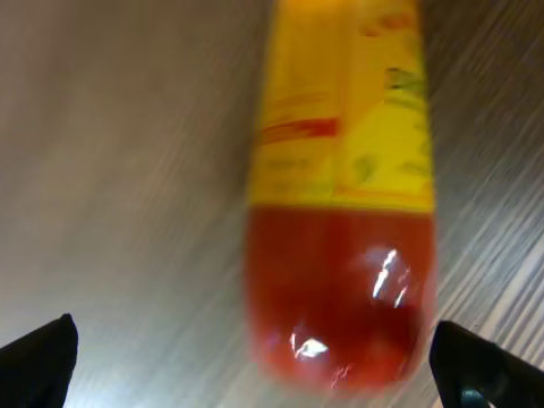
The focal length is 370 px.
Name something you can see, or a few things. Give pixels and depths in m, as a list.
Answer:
- red-and-yellow plastic bottle (339,215): 0.093 m

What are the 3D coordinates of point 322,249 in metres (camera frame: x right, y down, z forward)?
(0.013, 0.012, 0.093)

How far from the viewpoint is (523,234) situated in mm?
152

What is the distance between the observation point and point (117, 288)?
154mm

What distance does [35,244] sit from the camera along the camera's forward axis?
153 millimetres

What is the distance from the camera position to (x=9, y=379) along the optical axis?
6.7 centimetres

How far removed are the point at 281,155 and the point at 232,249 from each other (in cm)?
6.5

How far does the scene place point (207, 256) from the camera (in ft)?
0.501

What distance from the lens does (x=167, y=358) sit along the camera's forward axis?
0.155m

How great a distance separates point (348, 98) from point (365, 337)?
61 mm

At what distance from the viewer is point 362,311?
93 mm

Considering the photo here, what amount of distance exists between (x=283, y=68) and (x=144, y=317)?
116 millimetres

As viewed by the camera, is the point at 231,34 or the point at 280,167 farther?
the point at 231,34

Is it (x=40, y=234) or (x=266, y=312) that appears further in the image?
(x=40, y=234)

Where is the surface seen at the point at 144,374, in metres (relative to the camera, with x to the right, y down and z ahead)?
(-0.055, 0.073, 0.155)

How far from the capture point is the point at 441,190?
0.151 metres

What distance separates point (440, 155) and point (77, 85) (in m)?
0.152
